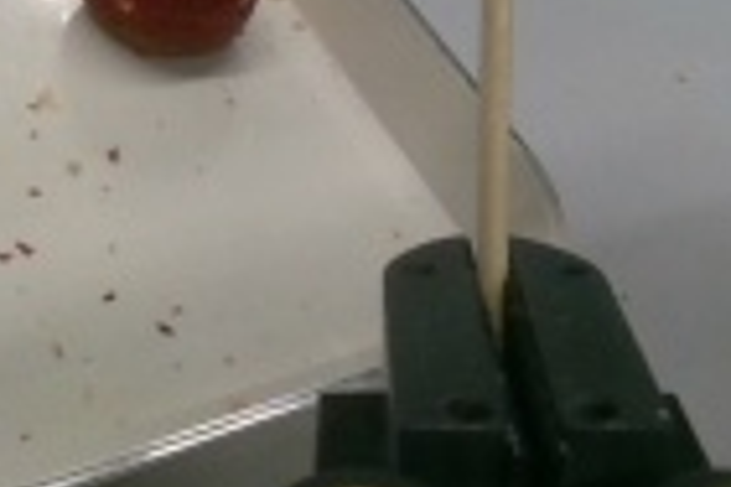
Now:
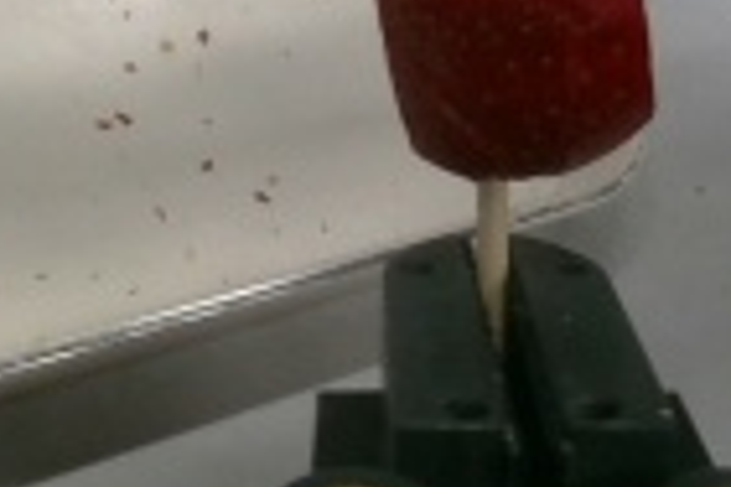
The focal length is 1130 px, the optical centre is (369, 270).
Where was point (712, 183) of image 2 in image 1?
[638, 291]
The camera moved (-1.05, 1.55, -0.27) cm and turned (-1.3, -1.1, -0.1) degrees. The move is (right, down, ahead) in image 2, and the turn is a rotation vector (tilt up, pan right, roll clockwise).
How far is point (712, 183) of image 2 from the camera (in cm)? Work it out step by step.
Match in image 1: (638, 291)
Lens distortion: small
Corrected for the turn = (638, 291) rotated by (1.3, 1.1, 0.1) degrees = (661, 266)
Disparity in y = 266 − 183 = 83 px
Pixels from centre = 266 − 270 = -4 px
Depth = (focal length × move down − pixels from centre × move ahead) / disparity = (1130 × 1.55 − (-4) × (-0.27)) / 83 = (1751.5 − 1.08) / 83 = 1750.42 / 83 = 21.1 cm
